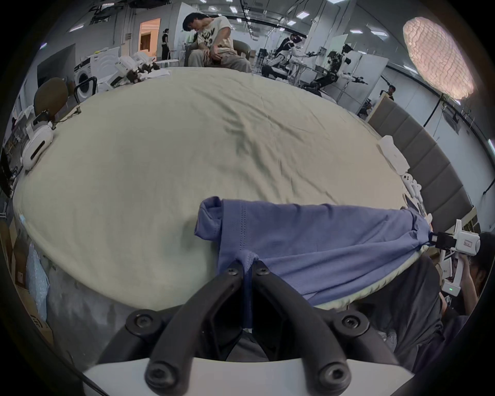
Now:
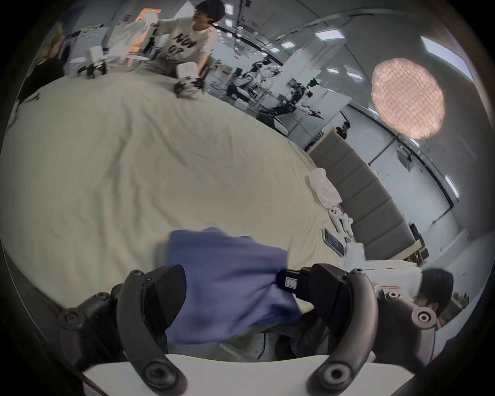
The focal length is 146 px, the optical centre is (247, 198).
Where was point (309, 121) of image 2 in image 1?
[354, 88]
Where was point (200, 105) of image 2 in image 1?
[266, 86]
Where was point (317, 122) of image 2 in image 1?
[362, 88]
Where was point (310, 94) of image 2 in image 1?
[348, 61]
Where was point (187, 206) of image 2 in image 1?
[323, 175]
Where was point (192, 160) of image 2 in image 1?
[302, 134]
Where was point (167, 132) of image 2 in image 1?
[265, 111]
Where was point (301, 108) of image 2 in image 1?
[344, 76]
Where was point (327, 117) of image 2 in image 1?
[371, 81]
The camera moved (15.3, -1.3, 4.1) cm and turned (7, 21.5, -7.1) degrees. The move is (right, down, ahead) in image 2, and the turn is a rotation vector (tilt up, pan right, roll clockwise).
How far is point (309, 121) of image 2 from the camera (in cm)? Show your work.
Same point in image 1: (354, 88)
Lens distortion: too large to triangulate
Estimated depth ≈ 289.5 cm
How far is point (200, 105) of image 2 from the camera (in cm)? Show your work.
Same point in image 1: (266, 86)
Lens distortion: too large to triangulate
Estimated depth ≈ 57.7 cm
